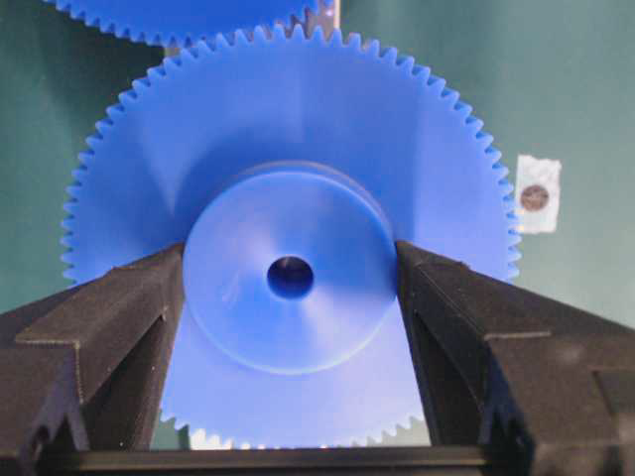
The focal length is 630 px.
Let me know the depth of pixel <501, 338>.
Roughly 93 millimetres.
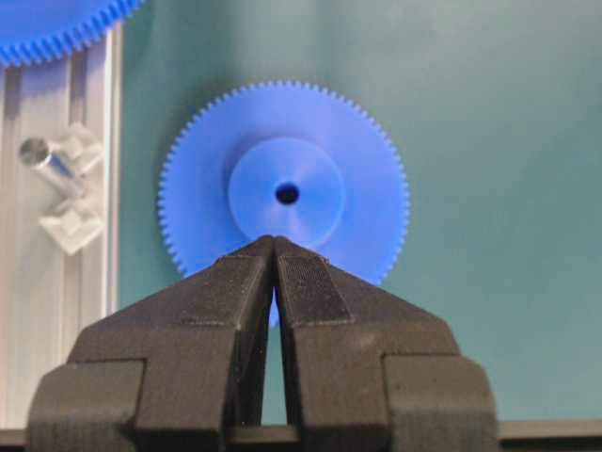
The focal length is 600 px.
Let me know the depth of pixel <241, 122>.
Roughly 305 millimetres.
